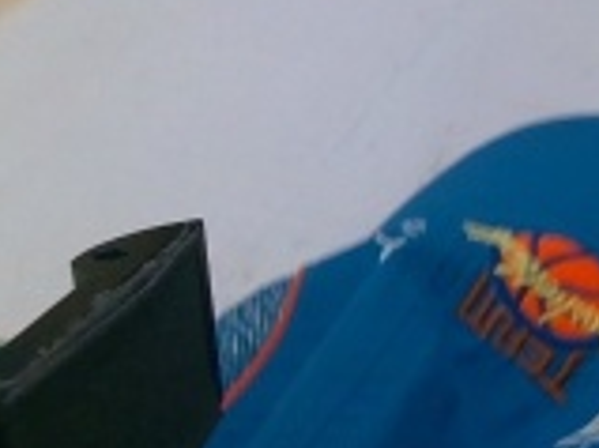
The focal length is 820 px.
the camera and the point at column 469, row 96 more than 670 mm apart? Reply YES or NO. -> NO.
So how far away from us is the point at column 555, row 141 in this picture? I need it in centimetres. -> Around 28.8 cm.
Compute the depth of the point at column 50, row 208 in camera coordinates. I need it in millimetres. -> I'd say 321 mm.
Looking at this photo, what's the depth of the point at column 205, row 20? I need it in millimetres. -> About 392 mm from the camera.
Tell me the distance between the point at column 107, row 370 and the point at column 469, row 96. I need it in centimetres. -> My estimate is 26.2 cm.
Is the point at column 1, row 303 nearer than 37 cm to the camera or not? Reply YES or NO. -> YES.
